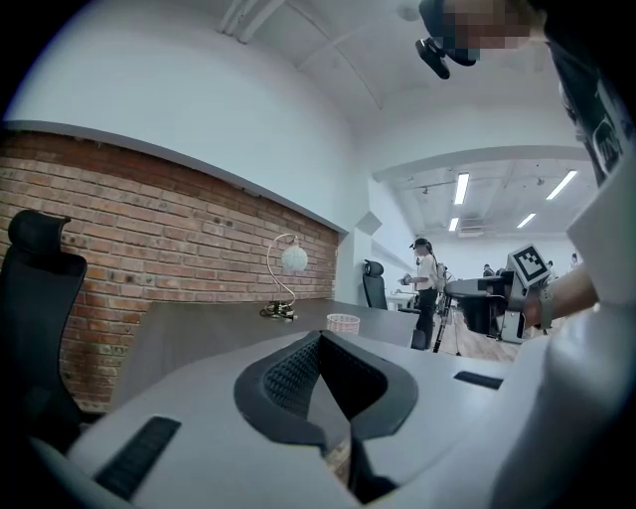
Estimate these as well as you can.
Where along the depth axis is the spot at pixel (220, 257), counting from the camera in metres?
0.74 metres

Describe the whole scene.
A gripper with black jaws points toward a dark table holding a lamp with a curved stem and a small round basket-like container. A brick wall and a black office chair are on the left. In the background, a person in a cap stands in a bright office with white walls and ceiling lights.

Looking at this photo, is the spot at pixel (453, 258) or the spot at pixel (343, 156) farther from where the picture was taken?
the spot at pixel (453, 258)

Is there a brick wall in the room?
Yes, on the left.

Give me the depth of the point near (343, 323). Answer in metres.
0.35 metres

Estimate the camera's range to the spot at pixel (358, 184). Answer in metres.
1.53 metres

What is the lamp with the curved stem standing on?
The dark table.

